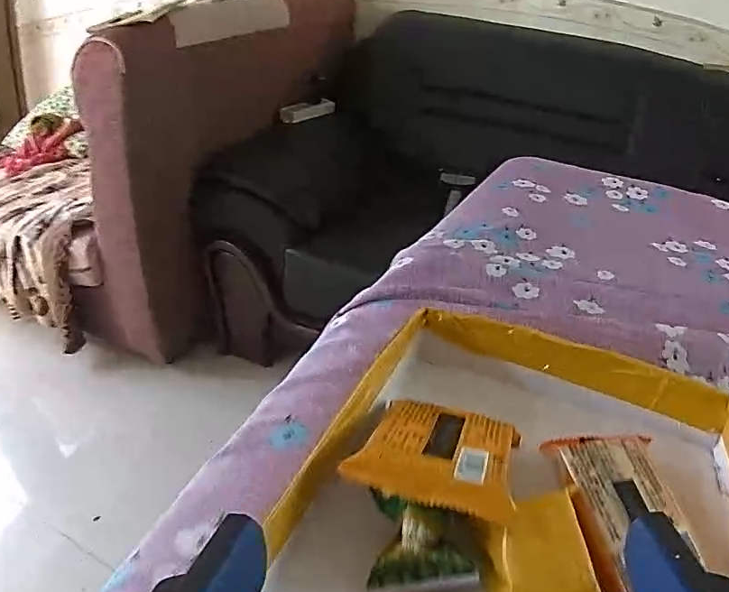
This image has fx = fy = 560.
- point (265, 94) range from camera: 1469 mm
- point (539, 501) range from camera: 245 mm
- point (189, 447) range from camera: 1287 mm
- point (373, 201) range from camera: 1474 mm
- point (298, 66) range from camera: 1550 mm
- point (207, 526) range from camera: 266 mm
